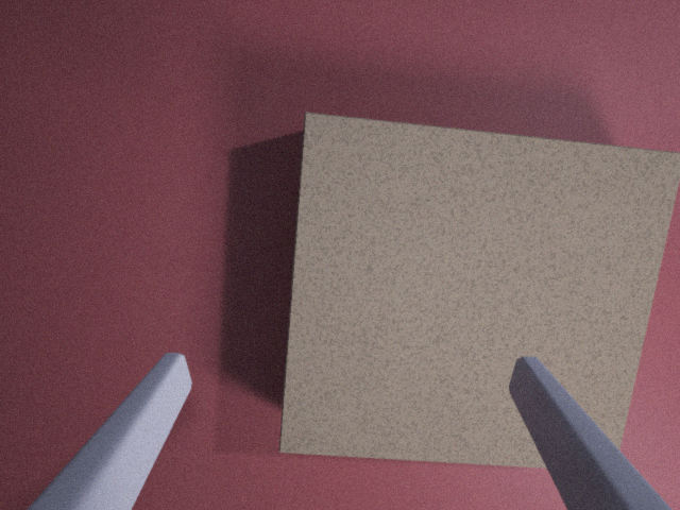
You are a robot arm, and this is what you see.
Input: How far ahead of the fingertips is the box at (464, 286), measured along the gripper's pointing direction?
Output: 0.075 m.
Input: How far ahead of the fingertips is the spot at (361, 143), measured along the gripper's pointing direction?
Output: 0.096 m.
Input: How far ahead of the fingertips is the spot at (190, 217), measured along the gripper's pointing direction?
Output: 0.114 m.
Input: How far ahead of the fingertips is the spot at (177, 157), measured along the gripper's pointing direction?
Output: 0.126 m.
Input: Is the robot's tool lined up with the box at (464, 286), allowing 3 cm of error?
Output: No.
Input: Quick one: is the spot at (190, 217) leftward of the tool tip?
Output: Yes.
